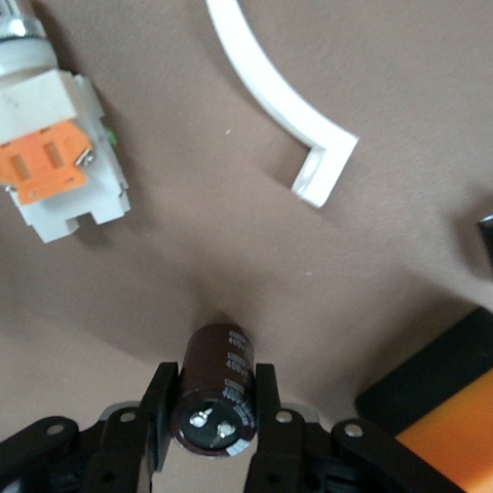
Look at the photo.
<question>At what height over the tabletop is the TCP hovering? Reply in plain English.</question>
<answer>To bring its tips level with the tabletop, the hand must descend 2.2 centimeters.</answer>
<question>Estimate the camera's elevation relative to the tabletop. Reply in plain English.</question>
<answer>The lens's height over the tabletop is 15.8 centimeters.</answer>
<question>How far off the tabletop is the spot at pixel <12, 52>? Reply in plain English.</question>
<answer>The spot at pixel <12, 52> is 2.6 centimeters above the tabletop.</answer>
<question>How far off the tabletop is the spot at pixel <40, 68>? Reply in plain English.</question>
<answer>Measured up from the tabletop, the spot at pixel <40, 68> is at 2.2 centimeters.</answer>
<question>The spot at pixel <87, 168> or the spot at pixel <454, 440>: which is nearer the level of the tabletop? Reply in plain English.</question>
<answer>Of the spot at pixel <87, 168> and the spot at pixel <454, 440>, the spot at pixel <87, 168> is lower.</answer>
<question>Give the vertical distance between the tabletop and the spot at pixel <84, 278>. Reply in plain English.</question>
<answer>The spot at pixel <84, 278> is 0.0 centimeters above the tabletop.</answer>
